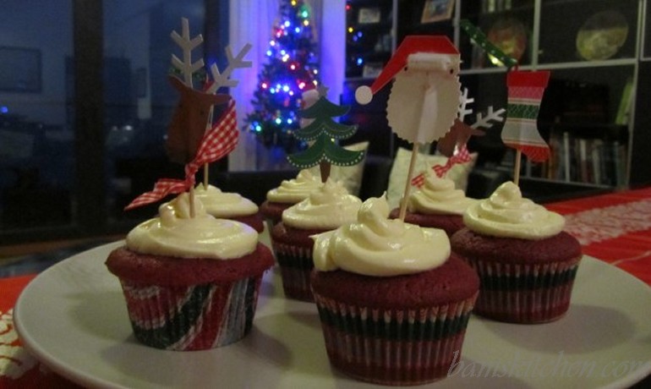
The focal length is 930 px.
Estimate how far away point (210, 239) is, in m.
0.414
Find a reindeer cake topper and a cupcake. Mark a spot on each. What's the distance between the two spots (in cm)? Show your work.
Reindeer cake topper: pixel (196, 119), depth ≈ 39.4 cm
Cupcake: pixel (391, 298), depth ≈ 37.5 cm
Difference across the image ≈ 10.9 cm
Depth difference = 39.4 − 37.5 = 1.9 cm
Straight-line distance = √(difference across the image² + depth difference²) = √(10.9² + 1.9²) = 11.1 cm
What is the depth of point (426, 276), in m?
0.383
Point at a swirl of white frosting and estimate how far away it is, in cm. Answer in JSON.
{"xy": [380, 244], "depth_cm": 38.1}
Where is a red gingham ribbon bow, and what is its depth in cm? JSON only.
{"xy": [204, 156], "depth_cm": 40.5}
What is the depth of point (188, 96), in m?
0.393
